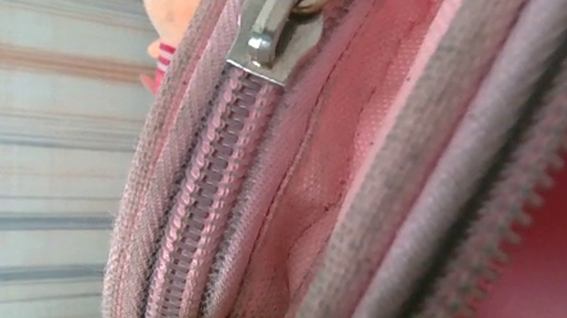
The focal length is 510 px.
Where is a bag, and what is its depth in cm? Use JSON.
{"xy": [429, 143], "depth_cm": 4.8}
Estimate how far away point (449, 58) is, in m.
0.047
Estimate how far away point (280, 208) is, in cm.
7.2
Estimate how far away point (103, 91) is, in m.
0.737
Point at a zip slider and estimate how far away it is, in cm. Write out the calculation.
Location: (270, 18)
Edges: (243, 11), (318, 42)
Span in the image = √((318 − 243)² + (42 − 11)²) = 81 px
True span ≈ 1.1 cm
Distance = focal length × true span / span in the image = 510 × 1.1 / 81 = 6.9 cm
